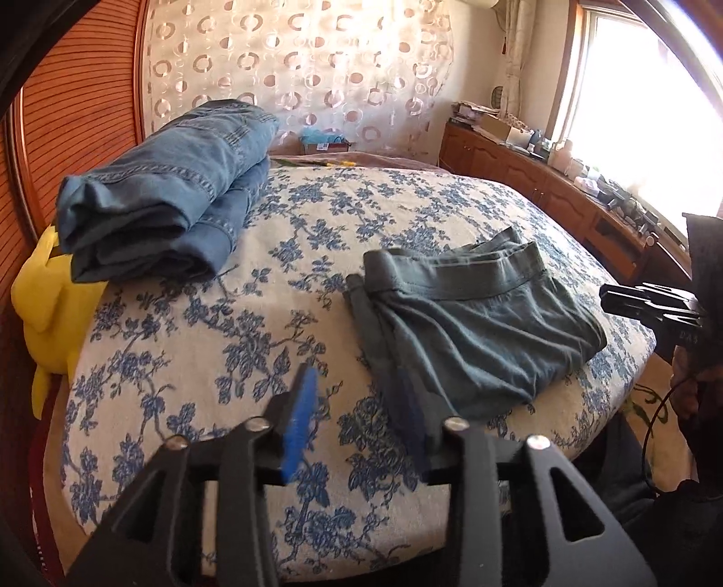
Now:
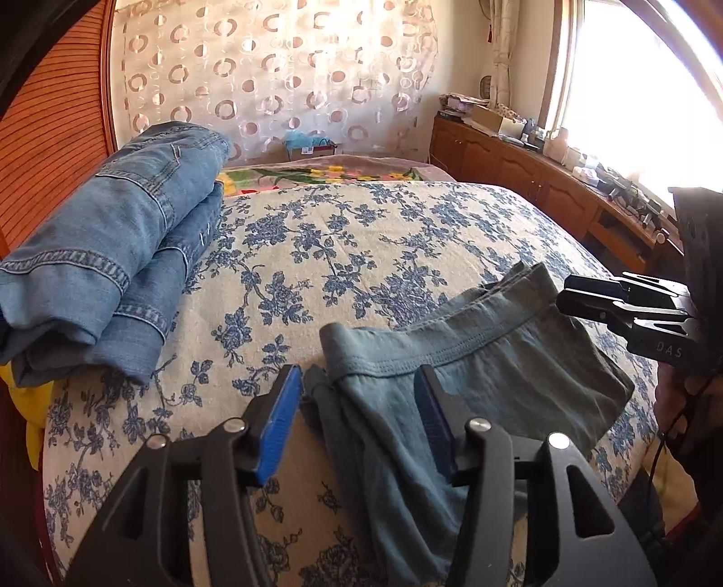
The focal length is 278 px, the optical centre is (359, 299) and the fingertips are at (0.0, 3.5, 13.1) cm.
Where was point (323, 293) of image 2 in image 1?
[357, 234]
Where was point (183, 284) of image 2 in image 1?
[243, 220]
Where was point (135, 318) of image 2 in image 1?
[214, 226]
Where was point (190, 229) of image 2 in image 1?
[252, 178]
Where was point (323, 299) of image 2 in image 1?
[357, 238]
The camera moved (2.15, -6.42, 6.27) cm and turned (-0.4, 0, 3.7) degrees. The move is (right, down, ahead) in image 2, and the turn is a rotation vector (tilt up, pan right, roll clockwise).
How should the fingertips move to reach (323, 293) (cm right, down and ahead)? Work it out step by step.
In image 1: (357, 234)
Lens distortion: small
With the camera's turn undone = (357, 234) rotated by (0.4, 0, -3.7) degrees = (353, 232)
Shift in y = 232 - 293 = -61 px
Pixels from centre = 232 - 299 = -67 px
Depth = (focal length · move down - pixels from centre · move ahead) / shift = (278 · (-6.42) - (-67) · 6.27) / (-61) = (-1784.76 - (-420.09)) / (-61) = -1364.67 / (-61) = 22.4 cm
Right of the camera = (x - centre x) · depth / focal length = (323 - 359) · 22.4 / 278 = -2.9 cm
Down from the camera = (y - centre y) · depth / focal length = (293 - 299) · 22.4 / 278 = -0.5 cm
From the fingertips = (right, down, depth) - fingertips = (-2.9, -0.5, 22.4) - (0.0, 3.5, 13.1) = (-2.9, -4.0, 9.3) cm
Between the fingers? no
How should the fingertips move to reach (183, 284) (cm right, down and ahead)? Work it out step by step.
In image 1: (243, 220)
Lens distortion: too large to triangulate
Estimated depth ≈ 19.2 cm
Right of the camera ≈ -14.2 cm
Down from the camera ≈ -1.2 cm
From the fingertips = (right, down, depth) - fingertips = (-14.2, -1.2, 19.2) - (0.0, 3.5, 13.1) = (-14.2, -4.7, 6.1) cm
Between the fingers? no
